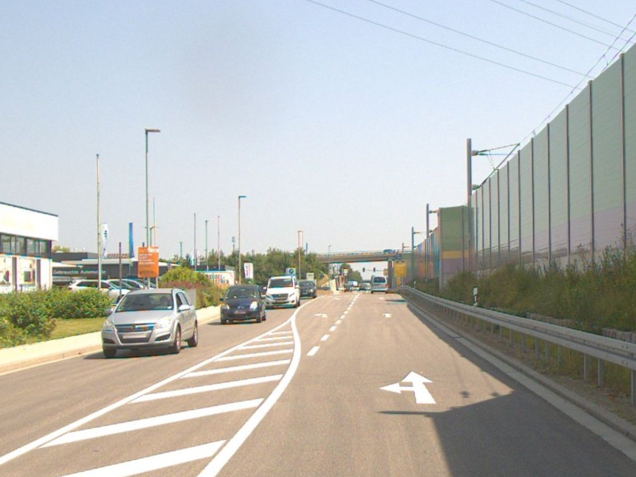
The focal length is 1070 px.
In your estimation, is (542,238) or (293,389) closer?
(293,389)

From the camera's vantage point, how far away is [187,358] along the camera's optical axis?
22683 millimetres

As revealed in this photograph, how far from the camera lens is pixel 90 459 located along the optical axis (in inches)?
379

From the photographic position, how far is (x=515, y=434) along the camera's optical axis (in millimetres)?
10680

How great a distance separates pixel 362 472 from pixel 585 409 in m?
5.33

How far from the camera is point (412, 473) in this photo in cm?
858

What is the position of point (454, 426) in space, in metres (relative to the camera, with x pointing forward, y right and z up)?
(11.33, 1.46, -1.92)

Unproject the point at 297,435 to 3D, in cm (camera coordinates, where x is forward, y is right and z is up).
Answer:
(1067, -20, -188)

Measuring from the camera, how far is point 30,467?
9299 mm

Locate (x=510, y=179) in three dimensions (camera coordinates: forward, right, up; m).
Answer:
(48.35, 8.78, 2.55)

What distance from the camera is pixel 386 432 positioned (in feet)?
35.7

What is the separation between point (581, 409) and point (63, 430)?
614cm

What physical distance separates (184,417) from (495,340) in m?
16.0

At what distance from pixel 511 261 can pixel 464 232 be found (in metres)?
32.3

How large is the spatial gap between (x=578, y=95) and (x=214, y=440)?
77.4 ft

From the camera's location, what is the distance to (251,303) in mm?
45602

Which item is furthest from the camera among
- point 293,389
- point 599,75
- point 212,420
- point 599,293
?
point 599,75

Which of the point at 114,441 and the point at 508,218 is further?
the point at 508,218

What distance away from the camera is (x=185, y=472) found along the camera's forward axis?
8666 millimetres

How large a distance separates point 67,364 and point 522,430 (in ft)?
44.7

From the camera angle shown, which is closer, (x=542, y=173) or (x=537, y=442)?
(x=537, y=442)

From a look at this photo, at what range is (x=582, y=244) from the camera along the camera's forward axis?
31.5m

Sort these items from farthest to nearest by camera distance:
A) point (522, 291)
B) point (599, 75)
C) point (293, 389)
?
point (522, 291) > point (599, 75) > point (293, 389)
